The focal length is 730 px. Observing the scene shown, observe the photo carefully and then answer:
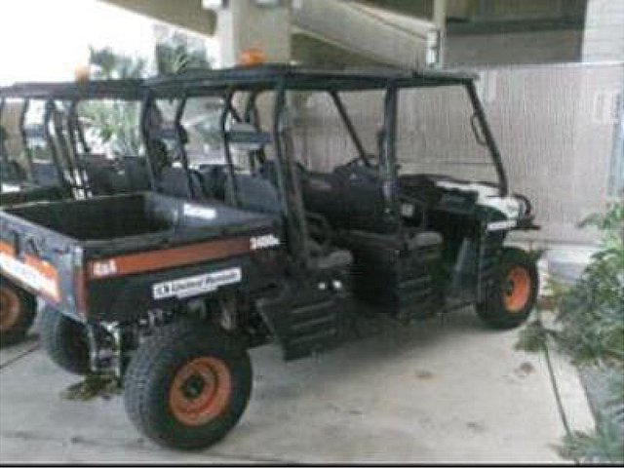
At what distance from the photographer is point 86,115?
825 centimetres

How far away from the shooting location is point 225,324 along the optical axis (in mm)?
3598

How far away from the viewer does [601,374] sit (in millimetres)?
4105

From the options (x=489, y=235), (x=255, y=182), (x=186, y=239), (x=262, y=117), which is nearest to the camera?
(x=186, y=239)

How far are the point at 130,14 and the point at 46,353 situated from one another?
12.5 m

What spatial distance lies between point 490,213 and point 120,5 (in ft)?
39.0

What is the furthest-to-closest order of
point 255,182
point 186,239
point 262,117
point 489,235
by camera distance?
point 262,117
point 489,235
point 255,182
point 186,239

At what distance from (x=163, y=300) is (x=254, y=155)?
157cm

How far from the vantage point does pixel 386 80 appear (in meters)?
3.88

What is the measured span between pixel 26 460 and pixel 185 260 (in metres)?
1.14

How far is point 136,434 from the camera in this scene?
138 inches

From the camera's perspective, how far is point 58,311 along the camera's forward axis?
3588 mm

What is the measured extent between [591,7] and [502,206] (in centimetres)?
290

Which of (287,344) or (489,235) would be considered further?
(489,235)

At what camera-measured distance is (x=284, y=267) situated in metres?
3.52

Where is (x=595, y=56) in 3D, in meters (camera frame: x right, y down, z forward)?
(2.51, -1.58, 6.48)

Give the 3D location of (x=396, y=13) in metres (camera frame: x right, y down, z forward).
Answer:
(1.98, -5.19, 17.16)

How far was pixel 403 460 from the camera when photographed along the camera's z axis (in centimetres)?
323

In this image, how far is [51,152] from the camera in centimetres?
579

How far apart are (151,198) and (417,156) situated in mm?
3598

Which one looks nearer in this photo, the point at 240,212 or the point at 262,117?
the point at 240,212

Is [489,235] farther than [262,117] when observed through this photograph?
No

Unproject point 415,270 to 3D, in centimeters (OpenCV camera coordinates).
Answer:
(58, 21, 411)
